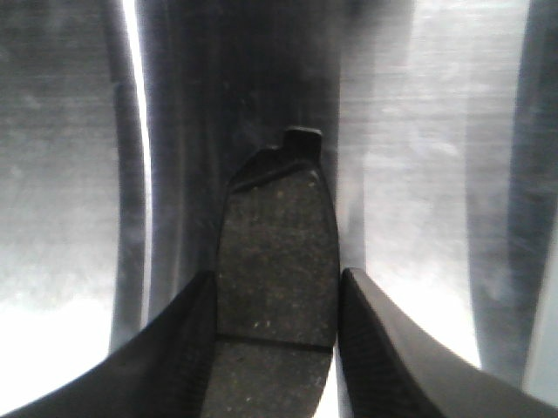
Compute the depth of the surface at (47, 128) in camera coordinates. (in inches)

approx. 5.1 inches

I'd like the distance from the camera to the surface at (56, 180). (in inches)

approx. 5.3 inches

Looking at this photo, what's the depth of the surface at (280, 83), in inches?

approx. 4.8 inches

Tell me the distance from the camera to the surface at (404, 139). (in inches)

approx. 5.1 inches

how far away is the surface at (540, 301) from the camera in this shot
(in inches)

approx. 5.5 inches

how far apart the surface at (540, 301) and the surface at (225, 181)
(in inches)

approx. 4.3 inches

